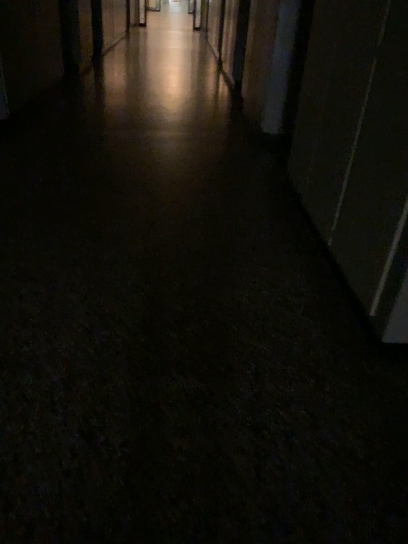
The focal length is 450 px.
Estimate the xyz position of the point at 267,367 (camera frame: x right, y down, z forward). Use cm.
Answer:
(27, 43, 191)

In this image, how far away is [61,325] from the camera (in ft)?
6.77

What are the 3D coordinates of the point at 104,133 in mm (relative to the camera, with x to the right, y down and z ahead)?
(-1025, -1369, 4672)

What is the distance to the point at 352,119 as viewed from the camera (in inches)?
90.2

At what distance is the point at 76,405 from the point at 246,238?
1620mm

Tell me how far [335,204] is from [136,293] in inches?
46.7

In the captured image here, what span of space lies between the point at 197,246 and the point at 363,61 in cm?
133

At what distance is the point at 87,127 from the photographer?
4.82 metres

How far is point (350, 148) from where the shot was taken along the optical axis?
230 cm

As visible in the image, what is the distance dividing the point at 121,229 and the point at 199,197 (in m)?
0.80

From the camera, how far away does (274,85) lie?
4672mm

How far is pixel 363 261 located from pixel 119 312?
46.5 inches

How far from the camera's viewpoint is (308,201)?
9.82 ft

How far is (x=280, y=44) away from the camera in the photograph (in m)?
4.50

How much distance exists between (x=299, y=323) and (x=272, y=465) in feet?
2.69

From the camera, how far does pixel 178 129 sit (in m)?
4.95

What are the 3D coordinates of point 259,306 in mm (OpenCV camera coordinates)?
(284, 202, 2285)

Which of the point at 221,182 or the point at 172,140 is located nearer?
the point at 221,182

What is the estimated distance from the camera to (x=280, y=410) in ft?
5.63
